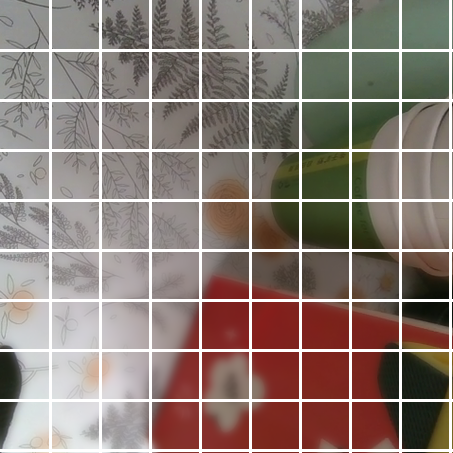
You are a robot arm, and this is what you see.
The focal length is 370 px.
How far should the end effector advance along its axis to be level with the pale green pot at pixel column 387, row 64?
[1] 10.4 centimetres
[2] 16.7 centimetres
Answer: [2]
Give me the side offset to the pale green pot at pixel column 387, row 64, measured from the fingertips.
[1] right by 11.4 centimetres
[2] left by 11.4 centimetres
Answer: [1]
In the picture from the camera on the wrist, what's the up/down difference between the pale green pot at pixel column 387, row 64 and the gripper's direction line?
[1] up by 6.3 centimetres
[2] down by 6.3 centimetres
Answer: [1]
